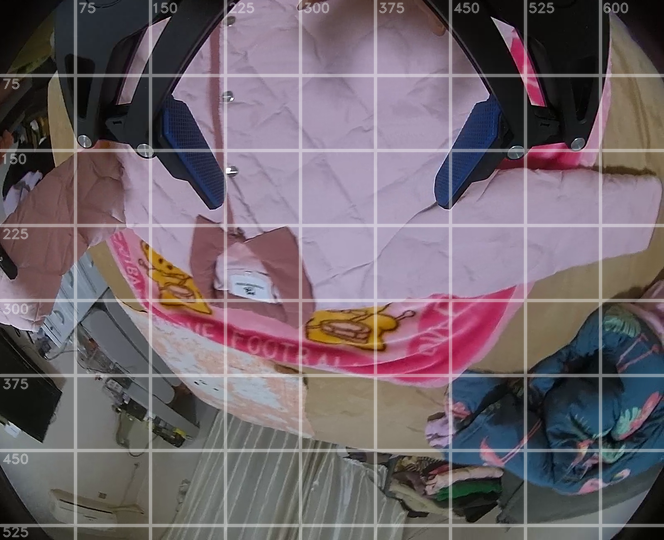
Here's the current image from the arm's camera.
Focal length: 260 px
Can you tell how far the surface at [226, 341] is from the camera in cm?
The depth is 57.0 cm.
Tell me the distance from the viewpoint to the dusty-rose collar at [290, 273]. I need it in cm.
37.1 cm or so.
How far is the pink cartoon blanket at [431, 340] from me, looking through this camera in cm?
Depth: 44.3 cm.
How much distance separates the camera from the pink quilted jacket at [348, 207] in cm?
Looks like 29.4 cm.
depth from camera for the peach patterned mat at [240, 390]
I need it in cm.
Roughly 93.8 cm from the viewpoint.
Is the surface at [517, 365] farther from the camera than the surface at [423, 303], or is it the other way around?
That's the surface at [517, 365].
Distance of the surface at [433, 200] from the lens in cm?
Its depth is about 25.5 cm.
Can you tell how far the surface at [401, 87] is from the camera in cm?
Close to 18.8 cm.
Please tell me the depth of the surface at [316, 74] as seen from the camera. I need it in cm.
The camera is 19.5 cm from the surface at [316, 74].
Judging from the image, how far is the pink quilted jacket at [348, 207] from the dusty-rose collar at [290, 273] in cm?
That's roughly 13.5 cm.
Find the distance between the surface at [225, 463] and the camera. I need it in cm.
Close to 188.2 cm.
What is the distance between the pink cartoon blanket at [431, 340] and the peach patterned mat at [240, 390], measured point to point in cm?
I get 83.0 cm.
